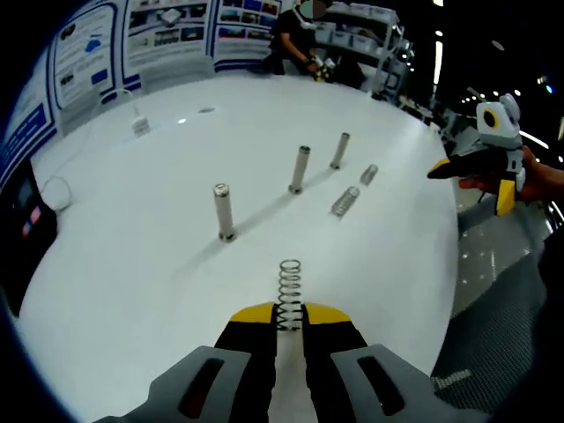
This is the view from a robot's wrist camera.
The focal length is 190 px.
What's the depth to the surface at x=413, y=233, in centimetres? Roughly 21 centimetres.
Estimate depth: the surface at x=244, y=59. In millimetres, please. 1689 millimetres from the camera.
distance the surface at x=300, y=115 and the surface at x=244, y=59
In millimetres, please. About 2195 millimetres, straight-line.
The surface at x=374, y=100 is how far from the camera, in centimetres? Looks like 110 centimetres.
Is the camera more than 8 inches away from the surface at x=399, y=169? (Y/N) Y
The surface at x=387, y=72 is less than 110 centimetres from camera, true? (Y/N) N
